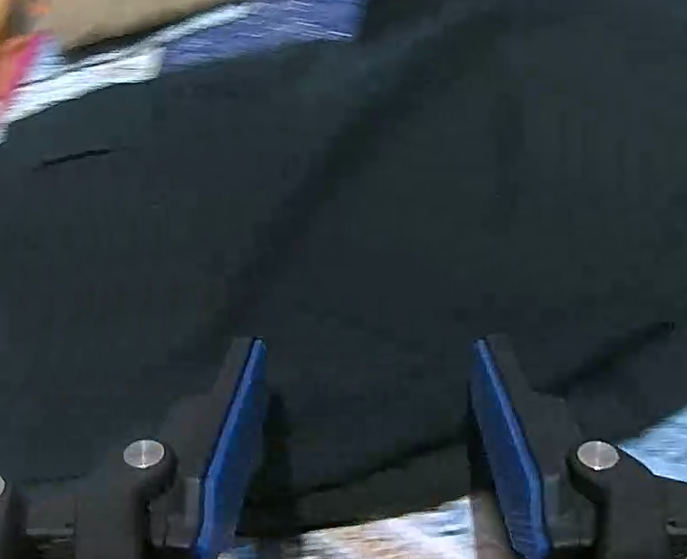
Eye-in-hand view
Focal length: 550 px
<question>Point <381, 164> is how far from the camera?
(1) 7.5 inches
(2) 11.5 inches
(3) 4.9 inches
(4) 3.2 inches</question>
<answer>1</answer>
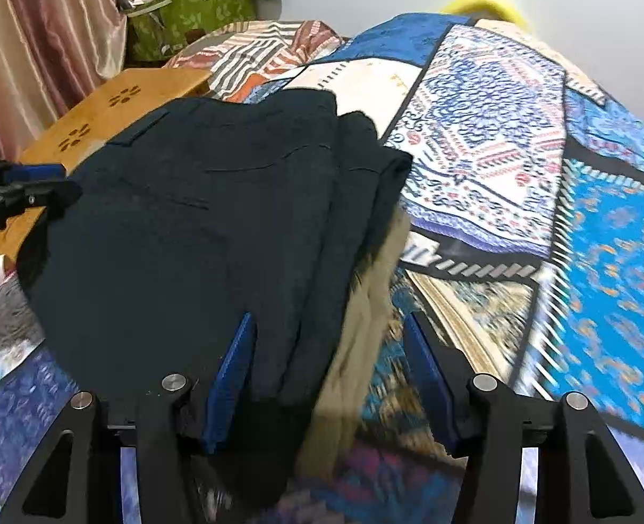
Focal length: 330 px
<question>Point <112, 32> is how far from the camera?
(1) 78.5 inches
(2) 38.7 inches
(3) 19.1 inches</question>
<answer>2</answer>
